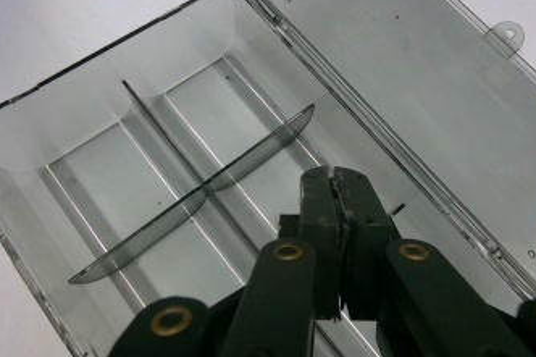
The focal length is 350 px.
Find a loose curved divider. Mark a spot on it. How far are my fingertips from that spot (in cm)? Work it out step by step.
Where the fingertips would meet: at (328, 202), depth ≈ 11.2 cm
Loose curved divider: at (202, 191), depth ≈ 14.6 cm
Ahead = object depth - fingertip depth = 14.6 - 11.2 = 3.4 cm
Right of the fingertips ≈ -5.0 cm
Down from the fingertips ≈ -0.2 cm
Distance = √(ahead² + right² + down²) = √(3.4² + (-5.0)² + (-0.2)²) = 6.0 cm
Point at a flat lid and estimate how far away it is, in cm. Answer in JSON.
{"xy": [459, 120], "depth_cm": 19.2}
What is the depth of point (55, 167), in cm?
16.3
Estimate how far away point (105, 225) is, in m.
0.157
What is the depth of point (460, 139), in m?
0.188
